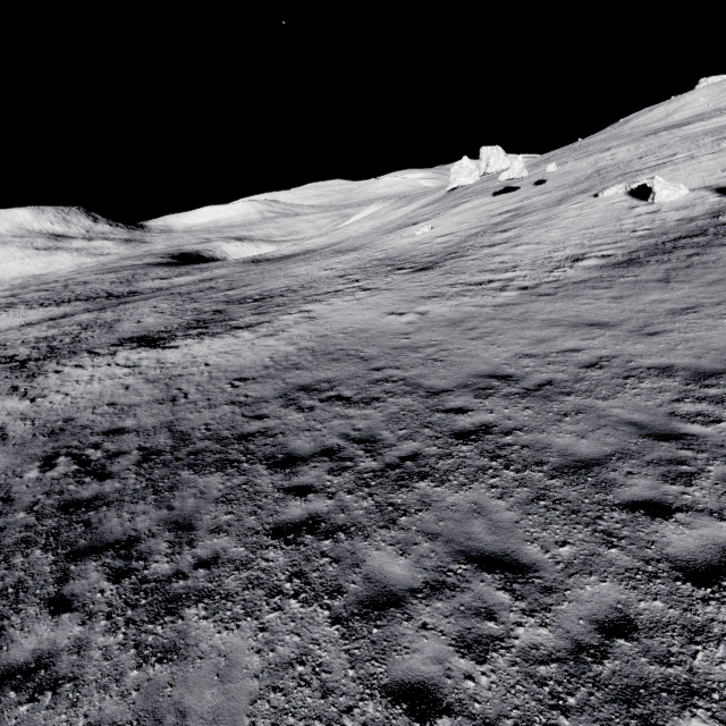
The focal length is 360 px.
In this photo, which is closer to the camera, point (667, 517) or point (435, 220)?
point (667, 517)

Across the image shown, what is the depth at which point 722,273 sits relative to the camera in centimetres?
1206

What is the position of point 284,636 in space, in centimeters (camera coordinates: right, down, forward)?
(-102, 353, 468)

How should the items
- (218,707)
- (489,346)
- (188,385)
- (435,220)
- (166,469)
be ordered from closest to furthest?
(218,707) < (166,469) < (489,346) < (188,385) < (435,220)

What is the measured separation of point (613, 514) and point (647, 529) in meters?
0.41

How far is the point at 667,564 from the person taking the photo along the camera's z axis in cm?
448

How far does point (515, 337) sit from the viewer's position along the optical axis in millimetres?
12008

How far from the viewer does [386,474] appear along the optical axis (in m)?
7.26

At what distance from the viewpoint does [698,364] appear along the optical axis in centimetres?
812

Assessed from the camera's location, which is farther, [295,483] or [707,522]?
[295,483]

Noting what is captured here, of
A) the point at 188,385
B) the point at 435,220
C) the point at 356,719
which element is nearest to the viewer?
the point at 356,719

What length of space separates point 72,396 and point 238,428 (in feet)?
36.8

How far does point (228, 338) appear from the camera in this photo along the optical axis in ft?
69.2

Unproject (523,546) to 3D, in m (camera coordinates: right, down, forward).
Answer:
(2.28, 2.60, 5.15)

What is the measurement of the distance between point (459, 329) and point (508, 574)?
10265 millimetres

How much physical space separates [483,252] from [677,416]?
2039cm

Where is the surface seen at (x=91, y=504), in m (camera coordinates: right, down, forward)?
(-6.27, 3.26, 8.38)

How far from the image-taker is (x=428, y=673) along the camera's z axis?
13.1ft

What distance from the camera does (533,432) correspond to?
7402 mm

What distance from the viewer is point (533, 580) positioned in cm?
468

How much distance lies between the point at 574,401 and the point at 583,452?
1.83m

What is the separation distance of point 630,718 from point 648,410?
5566 millimetres

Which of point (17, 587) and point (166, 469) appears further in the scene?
point (166, 469)
